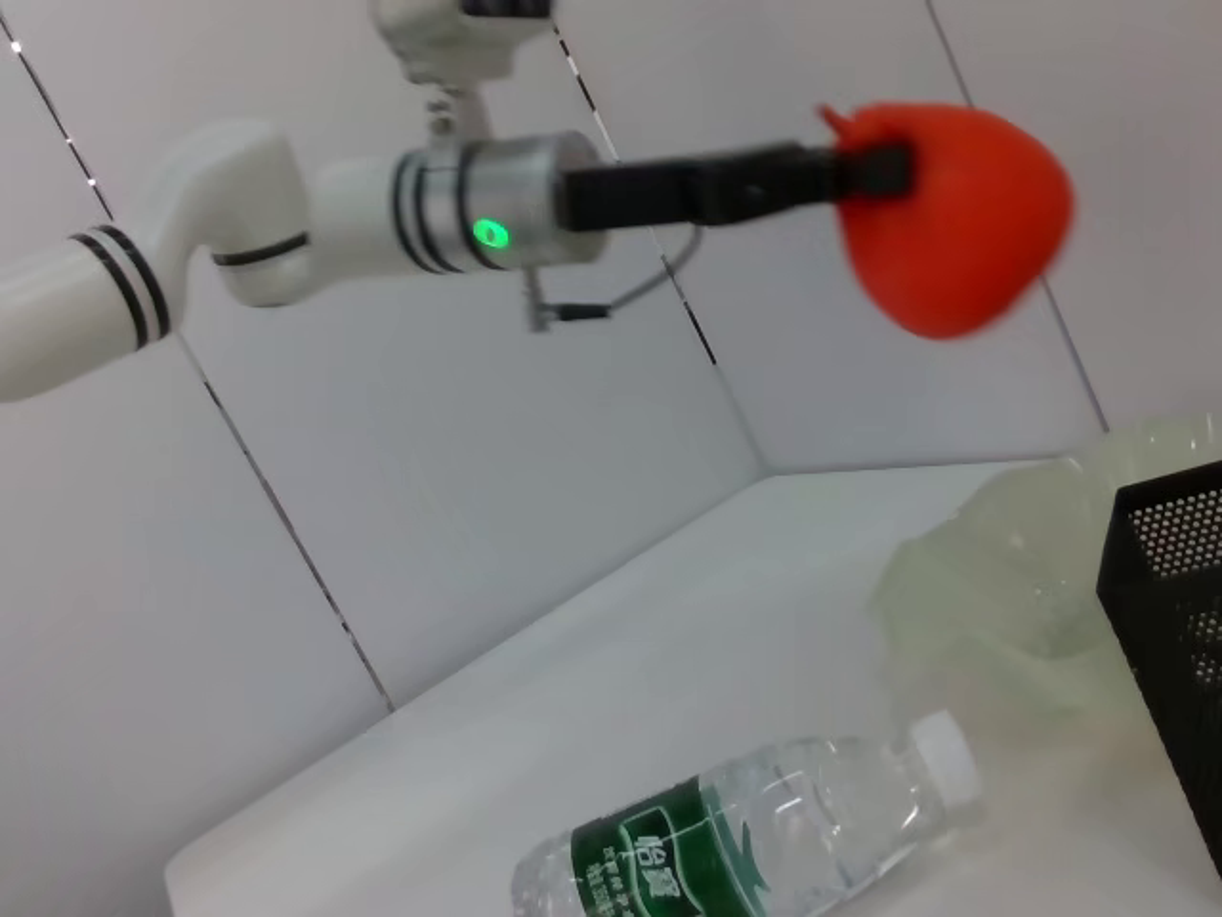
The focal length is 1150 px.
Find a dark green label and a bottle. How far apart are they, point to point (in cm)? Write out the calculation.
Dark green label: pixel (646, 860), depth ≈ 41.6 cm
Bottle: pixel (787, 830), depth ≈ 42.0 cm
Difference in the image plane ≈ 5.2 cm
Depth difference = 42.0 − 41.6 = 0.4 cm
Distance = √(difference in the image plane² + depth difference²) = √(5.2² + 0.4²) = 5.2 cm
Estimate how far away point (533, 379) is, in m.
0.997
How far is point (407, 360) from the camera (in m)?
0.952
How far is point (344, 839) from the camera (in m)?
0.718
